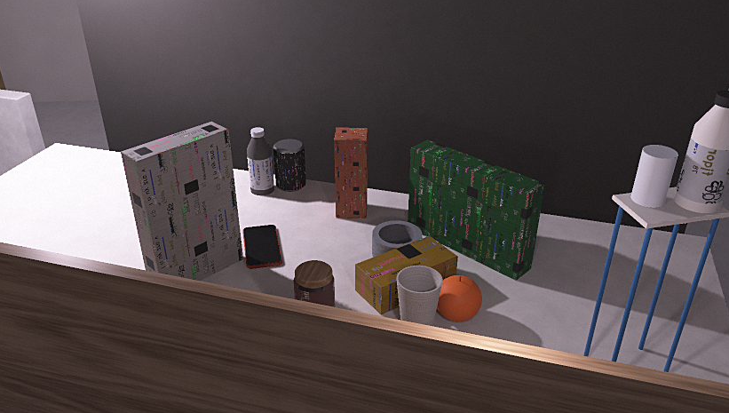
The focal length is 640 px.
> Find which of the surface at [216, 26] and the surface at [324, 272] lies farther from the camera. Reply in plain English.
I think the surface at [216, 26].
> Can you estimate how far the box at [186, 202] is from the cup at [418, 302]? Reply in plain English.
~0.46 metres
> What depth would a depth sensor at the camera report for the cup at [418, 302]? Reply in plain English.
About 1.07 metres.
